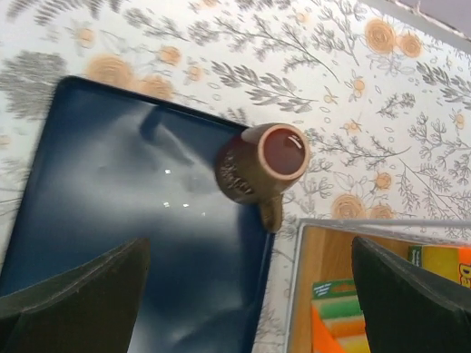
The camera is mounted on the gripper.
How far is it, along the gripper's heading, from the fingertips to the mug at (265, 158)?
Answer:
0.103 m.
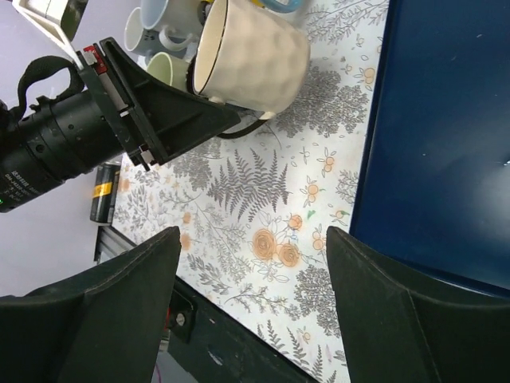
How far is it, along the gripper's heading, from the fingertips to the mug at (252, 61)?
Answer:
0.163 m.
